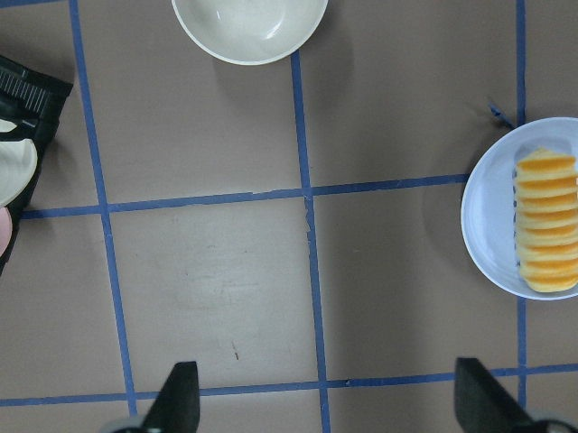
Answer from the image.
Prompt: What's the 3D distance the point at <540, 147> to the point at <450, 97>? A rough figure will do.
Response: 11 cm

Prompt: Say whether the point at <123, 261> is located less than 37 cm from the camera that shot this. (yes/no)
Response: no

Prompt: I'd like the distance from the camera to the point at <60, 64>. A rough figure will do.
Response: 47 cm

Prompt: I need to know: is the point at <559, 353> over 20 cm from the camera? (yes/no)
Response: yes

Prompt: What's the as-the-crow-flies distance from the point at <559, 353> to the point at <123, 261>? A rough figure will do.
Response: 54 cm

Prompt: For this image, determine the depth of the point at <540, 147>. A rough figure will do.
Response: 46 cm

Prompt: How far away does the point at <450, 97> sit from the point where this was shot? A rough figure will do.
Response: 46 cm

